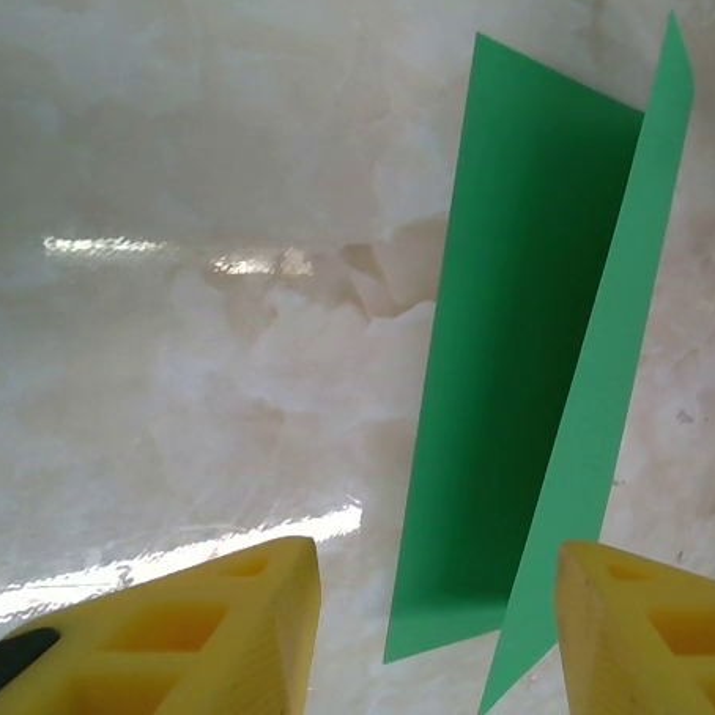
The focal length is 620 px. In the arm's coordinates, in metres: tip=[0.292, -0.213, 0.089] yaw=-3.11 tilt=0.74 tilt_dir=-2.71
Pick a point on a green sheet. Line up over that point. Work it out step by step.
Green sheet: pixel (564, 183)
Where the gripper would land: (239, 437)
Error right in the image ~ 0.112 m
Error up in the image ~ 0.064 m
Image right, in the arm's axes = (cos(yaw), sin(yaw)) = (cos(-3.11), sin(-3.11)) = (-1.000, -0.032)
Image up, in the arm's axes = (-sin(yaw), cos(yaw)) = (0.032, -1.000)
Move = error right * image right + error up * image up = 0.112 * (-1.000, -0.032) + 0.064 * (0.032, -1.000) = (-0.110, -0.068) m
Target = tip + move = (0.292, -0.213) + (-0.110, -0.068) = (0.182, -0.281) m
Length of the move = sqrt((-0.110)**2 + (-0.068)**2) = 0.129 m
Lined up before moving (within 0.02 m)? 0.129 >= 0.02, so no
